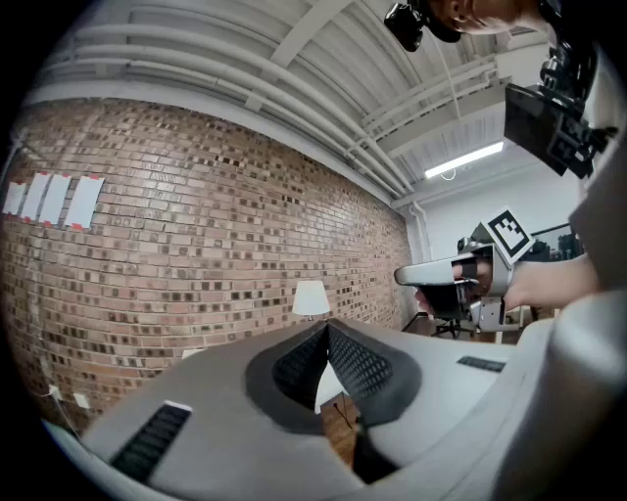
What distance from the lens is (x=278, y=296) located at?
930mm

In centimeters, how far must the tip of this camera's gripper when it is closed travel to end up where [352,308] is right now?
142.5

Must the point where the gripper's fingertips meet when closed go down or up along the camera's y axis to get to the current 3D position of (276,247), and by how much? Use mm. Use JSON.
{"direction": "up", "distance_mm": 52}

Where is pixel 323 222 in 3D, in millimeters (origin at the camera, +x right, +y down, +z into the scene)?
(34, -224, 1346)

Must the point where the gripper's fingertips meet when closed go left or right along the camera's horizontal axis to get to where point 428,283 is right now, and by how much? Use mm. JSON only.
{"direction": "right", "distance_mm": 133}

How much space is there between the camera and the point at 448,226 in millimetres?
2352

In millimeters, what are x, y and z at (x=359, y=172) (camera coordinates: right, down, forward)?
(585, -1119, 2050)

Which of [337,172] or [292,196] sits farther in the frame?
[337,172]

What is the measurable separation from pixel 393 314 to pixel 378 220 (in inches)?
57.21

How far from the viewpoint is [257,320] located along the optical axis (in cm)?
80.4

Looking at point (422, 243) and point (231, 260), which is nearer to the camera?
point (231, 260)

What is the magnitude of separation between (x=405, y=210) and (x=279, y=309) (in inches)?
125.90

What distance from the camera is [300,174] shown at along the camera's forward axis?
1.266 metres

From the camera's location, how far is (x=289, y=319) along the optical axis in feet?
3.097

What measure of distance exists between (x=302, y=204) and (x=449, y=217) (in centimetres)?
292.0

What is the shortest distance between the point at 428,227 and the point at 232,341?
3.485m

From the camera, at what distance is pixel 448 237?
7.698 feet

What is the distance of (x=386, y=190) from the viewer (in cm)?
270.7

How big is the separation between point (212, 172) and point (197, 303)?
2.580 ft

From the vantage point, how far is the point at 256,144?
1002 millimetres

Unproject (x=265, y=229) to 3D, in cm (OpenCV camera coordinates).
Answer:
(-37.1, -11.8, 95.6)

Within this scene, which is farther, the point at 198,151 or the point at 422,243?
the point at 422,243

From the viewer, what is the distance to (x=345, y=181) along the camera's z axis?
69.01 inches

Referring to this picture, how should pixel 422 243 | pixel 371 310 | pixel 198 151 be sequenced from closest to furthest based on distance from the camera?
pixel 198 151 < pixel 371 310 < pixel 422 243

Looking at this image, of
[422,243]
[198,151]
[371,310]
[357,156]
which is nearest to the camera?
[198,151]

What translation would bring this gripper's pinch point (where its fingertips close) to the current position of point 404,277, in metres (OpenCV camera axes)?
(0.109, -0.011, 0.078)

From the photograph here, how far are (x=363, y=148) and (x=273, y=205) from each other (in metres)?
1.484
